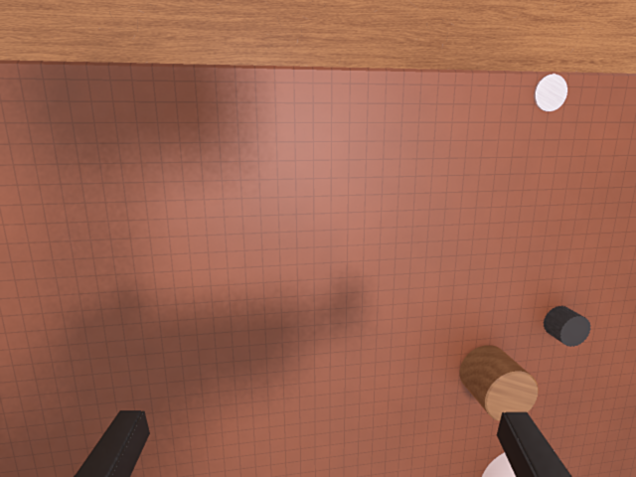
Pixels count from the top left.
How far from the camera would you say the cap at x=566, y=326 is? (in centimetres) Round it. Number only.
29
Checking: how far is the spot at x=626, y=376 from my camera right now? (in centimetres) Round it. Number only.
34
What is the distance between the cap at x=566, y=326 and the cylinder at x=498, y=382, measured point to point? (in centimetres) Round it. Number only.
7
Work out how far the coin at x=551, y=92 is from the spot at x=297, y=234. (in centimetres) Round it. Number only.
19
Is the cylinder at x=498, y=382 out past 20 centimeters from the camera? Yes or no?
yes
